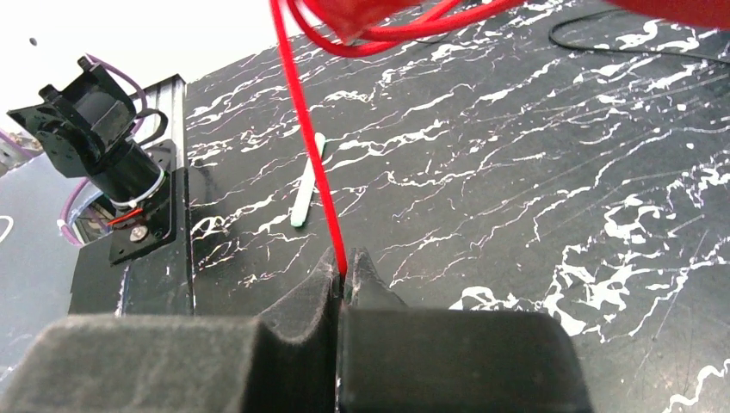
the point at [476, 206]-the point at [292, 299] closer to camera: point at [292, 299]
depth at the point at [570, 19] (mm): 447
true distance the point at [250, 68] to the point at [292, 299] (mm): 596
